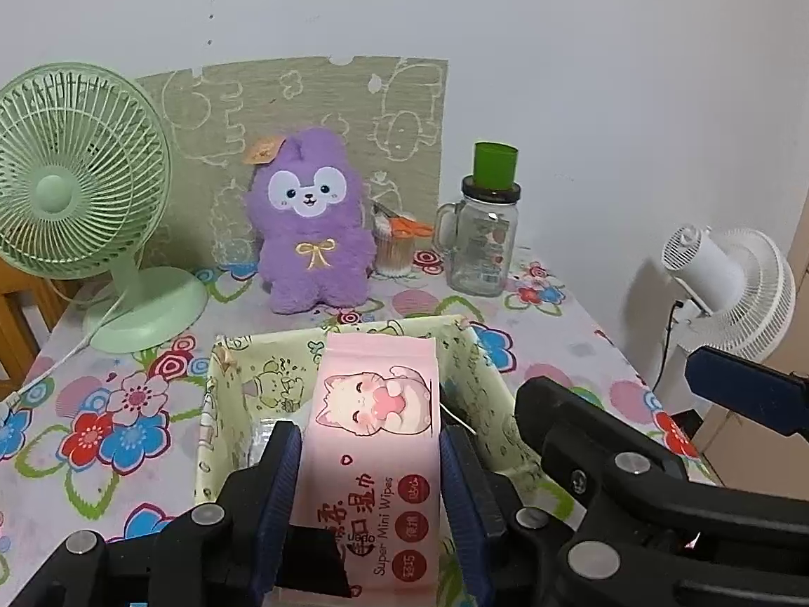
**Question:** If you sort the green lid at (495, 159) and the purple plush toy at (304, 200) by x ascending, which is at index 0, the purple plush toy at (304, 200) or the green lid at (495, 159)?
**Answer:** the purple plush toy

**Question:** If you cropped inward from the right edge of this photo, which would be cut off first, the green desk fan at (66, 159) or the purple plush toy at (304, 200)?
**Answer:** the purple plush toy

**Question:** Sweeping the gripper from the image's right edge toward its left edge, which object does it meet first, the green lid at (495, 159) or the green desk fan at (66, 159)?
**Answer:** the green lid

**Question:** Is it false that the purple plush toy at (304, 200) is closer to the camera than the green desk fan at (66, 159)?
**Answer:** yes

**Question:** At a constant speed, which of the green desk fan at (66, 159) or the green lid at (495, 159) would the camera reach later if heading straight for it?
**Answer:** the green lid

